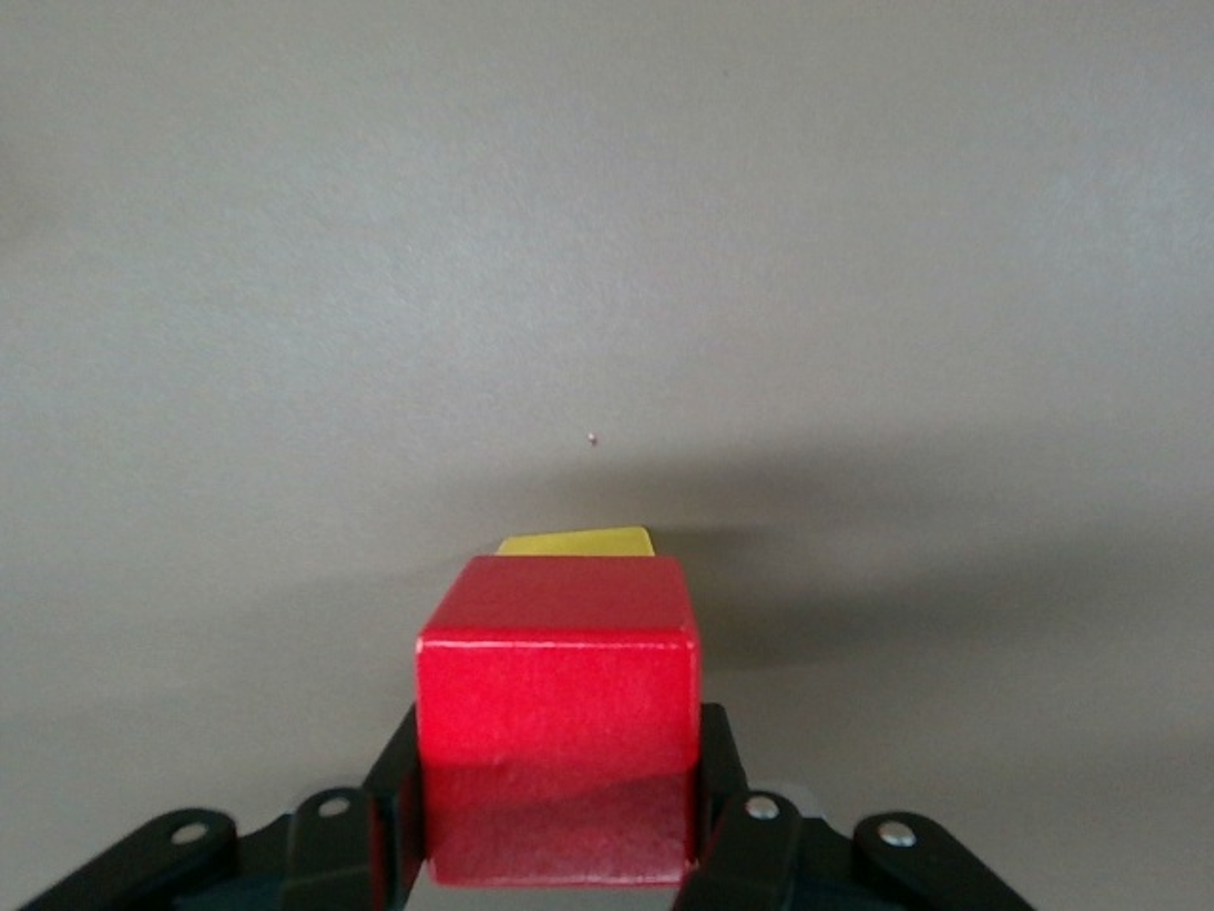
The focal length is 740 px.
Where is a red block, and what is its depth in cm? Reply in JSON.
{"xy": [558, 663], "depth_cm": 13.2}
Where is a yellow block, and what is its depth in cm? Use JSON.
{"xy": [596, 541], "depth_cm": 24.1}
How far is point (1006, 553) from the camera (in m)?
0.26
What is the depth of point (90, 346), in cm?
24.2
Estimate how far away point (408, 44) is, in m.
0.23
